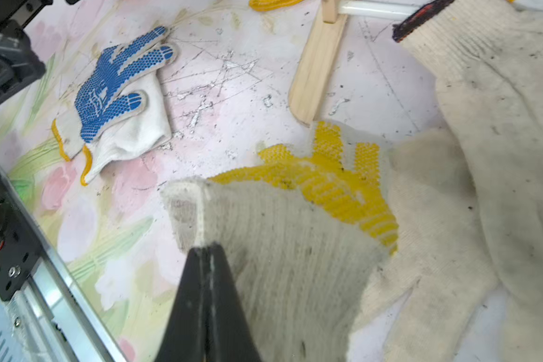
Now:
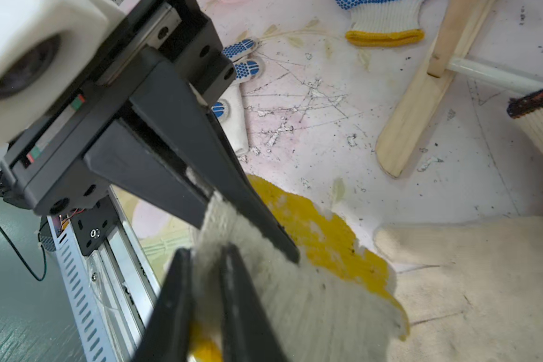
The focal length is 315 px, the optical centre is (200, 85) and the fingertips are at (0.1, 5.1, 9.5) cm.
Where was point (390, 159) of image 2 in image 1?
[302, 109]
